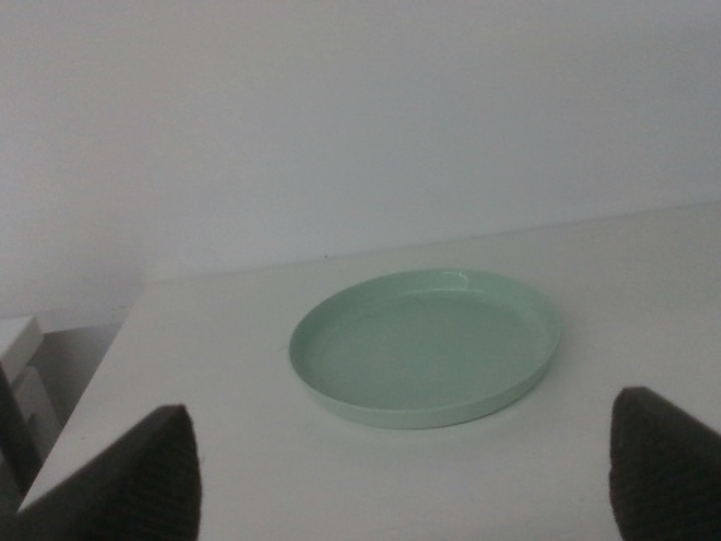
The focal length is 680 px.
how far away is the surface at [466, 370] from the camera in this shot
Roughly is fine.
0.43 metres
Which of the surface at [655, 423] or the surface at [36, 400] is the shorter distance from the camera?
The surface at [655, 423]
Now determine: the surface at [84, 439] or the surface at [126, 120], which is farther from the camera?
The surface at [126, 120]
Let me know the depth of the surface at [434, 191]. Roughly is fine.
0.61 metres
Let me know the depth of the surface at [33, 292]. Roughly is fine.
0.65 metres
